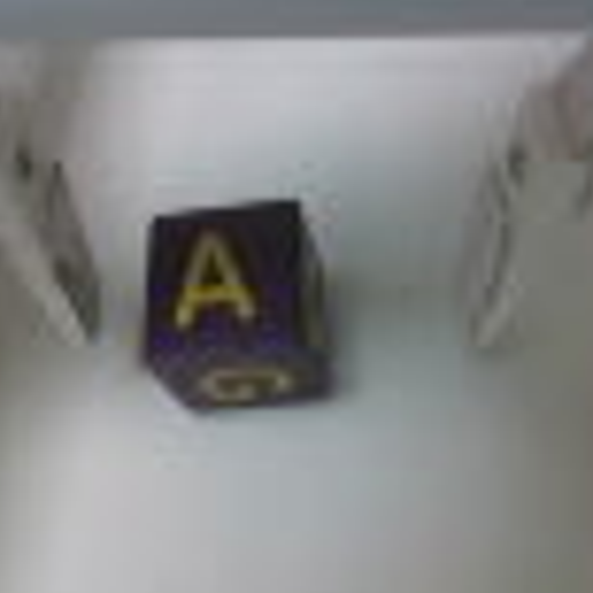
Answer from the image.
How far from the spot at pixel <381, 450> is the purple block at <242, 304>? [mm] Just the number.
52

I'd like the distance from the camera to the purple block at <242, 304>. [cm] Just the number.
17.8

